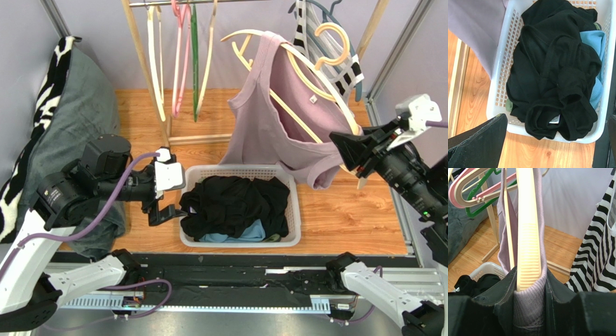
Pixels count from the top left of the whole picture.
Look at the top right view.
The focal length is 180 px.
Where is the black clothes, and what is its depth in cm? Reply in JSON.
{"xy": [553, 75], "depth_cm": 32.6}
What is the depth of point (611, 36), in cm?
38.1
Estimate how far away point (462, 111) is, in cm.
54.2
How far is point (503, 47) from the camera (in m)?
0.43
